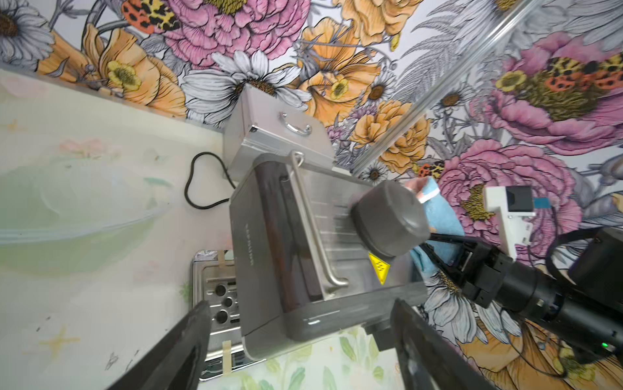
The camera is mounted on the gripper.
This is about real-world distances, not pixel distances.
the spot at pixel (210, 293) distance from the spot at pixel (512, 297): 40 centimeters.
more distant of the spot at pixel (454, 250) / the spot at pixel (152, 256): The spot at pixel (152, 256).
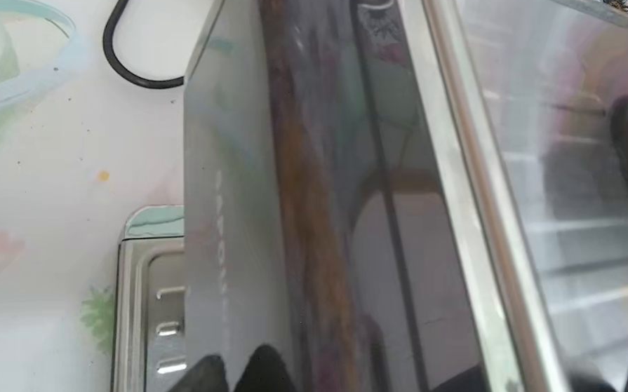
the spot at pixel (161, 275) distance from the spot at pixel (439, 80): 26 centimeters.
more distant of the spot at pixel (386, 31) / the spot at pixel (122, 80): The spot at pixel (122, 80).
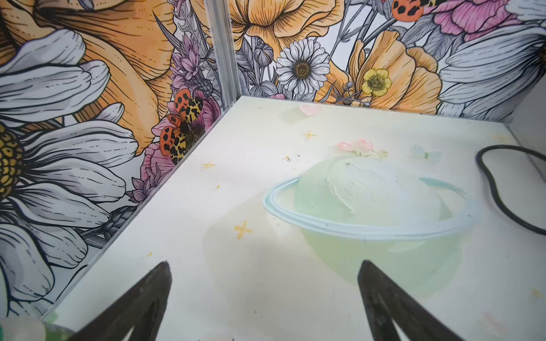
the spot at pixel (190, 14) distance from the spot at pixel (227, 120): 19 centimeters.
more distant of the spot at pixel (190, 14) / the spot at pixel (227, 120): The spot at pixel (227, 120).
